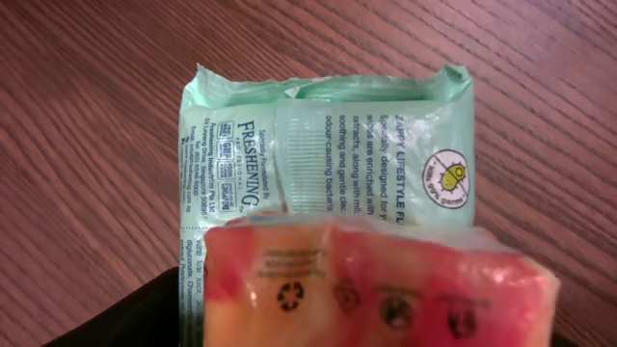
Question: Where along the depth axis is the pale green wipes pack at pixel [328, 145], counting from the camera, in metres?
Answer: 0.070 m

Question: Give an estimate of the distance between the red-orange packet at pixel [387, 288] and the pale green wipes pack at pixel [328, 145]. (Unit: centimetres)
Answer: 3.5 cm

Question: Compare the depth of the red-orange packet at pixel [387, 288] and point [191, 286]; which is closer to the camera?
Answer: the red-orange packet at pixel [387, 288]

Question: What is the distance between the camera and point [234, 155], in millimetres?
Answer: 73 mm

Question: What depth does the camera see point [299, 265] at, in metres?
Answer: 0.047 m

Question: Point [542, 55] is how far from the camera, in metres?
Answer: 0.166 m

